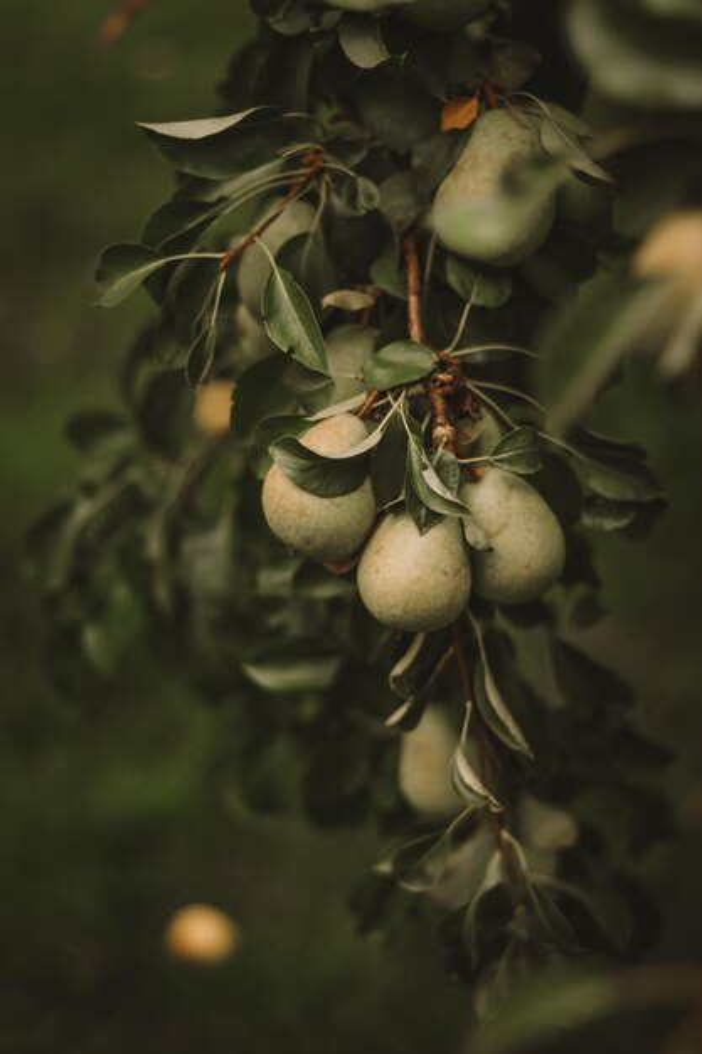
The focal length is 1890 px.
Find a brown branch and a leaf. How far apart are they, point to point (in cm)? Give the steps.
Brown branch: at (271, 219), depth ≈ 105.4 cm
Leaf: at (293, 320), depth ≈ 101.0 cm
Gap across the image ≈ 6.2 cm
Depth gap = 105.4 - 101.0 = 4.4 cm
Total distance = √(gap across the image² + depth gap²) = √(6.2² + 4.4²) = 7.6 cm
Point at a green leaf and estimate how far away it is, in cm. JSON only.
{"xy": [226, 140], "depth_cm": 105.5}
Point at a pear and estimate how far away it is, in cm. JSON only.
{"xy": [485, 196], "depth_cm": 100.6}
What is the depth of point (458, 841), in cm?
111.5
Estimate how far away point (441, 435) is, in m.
0.993
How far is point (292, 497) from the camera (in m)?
0.989
